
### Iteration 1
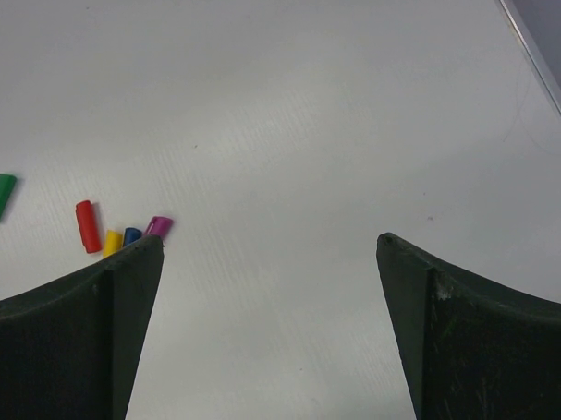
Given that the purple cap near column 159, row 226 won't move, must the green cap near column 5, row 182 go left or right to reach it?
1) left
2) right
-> 2) right
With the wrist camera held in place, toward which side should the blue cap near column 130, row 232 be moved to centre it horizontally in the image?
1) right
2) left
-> 1) right
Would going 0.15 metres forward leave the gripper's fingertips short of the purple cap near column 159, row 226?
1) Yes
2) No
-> 2) No

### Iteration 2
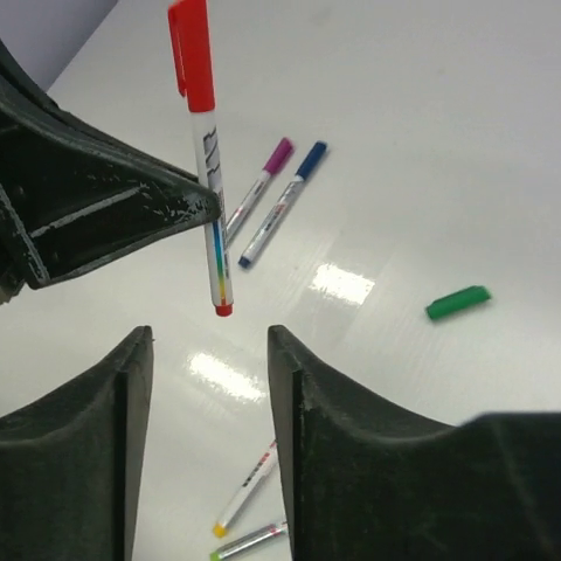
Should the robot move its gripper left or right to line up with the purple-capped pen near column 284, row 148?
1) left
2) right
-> 2) right
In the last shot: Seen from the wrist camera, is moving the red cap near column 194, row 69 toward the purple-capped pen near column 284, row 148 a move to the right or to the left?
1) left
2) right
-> 2) right
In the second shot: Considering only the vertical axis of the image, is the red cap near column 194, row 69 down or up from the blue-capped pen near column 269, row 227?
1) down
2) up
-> 2) up
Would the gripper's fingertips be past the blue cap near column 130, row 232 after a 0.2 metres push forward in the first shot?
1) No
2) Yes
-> 2) Yes
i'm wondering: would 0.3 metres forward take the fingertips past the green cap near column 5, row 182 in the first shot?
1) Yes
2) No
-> 1) Yes
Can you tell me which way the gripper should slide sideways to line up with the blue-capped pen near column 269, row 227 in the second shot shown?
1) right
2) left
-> 1) right
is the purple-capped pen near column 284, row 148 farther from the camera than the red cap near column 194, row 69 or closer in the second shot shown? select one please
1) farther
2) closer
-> 1) farther
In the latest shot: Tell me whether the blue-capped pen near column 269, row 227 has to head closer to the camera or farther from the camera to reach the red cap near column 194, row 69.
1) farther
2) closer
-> 2) closer
